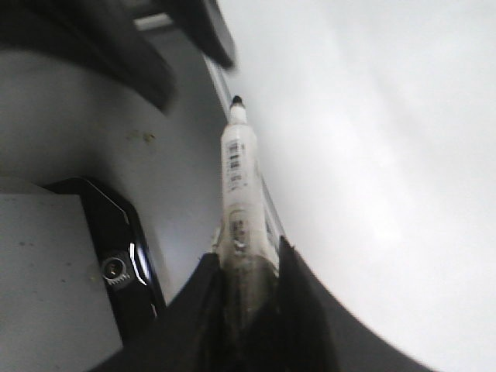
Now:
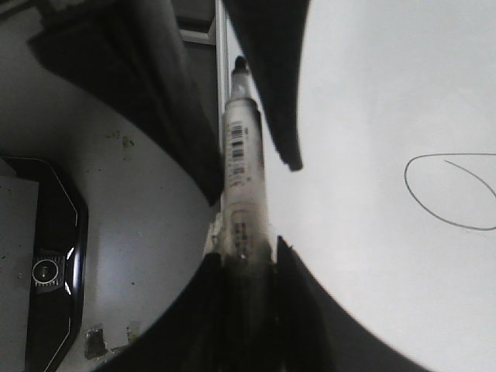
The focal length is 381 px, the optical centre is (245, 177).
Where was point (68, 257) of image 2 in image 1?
[131, 252]
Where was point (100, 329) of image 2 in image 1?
hidden
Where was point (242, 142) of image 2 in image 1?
moved
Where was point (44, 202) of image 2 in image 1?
[91, 210]
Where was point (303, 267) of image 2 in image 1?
on the gripper
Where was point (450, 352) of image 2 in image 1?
out of view
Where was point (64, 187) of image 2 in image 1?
[104, 192]
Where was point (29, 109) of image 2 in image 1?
[49, 136]
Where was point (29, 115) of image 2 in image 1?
[51, 142]
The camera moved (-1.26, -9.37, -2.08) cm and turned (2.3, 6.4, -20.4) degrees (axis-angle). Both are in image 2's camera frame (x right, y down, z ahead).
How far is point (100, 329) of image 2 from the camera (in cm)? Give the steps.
Match in image 1: hidden, so can't triangulate
Estimated depth ≈ 100.1 cm
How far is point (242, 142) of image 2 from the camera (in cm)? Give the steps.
Match in image 1: it moved, so can't triangulate
Estimated depth ≈ 13.3 cm
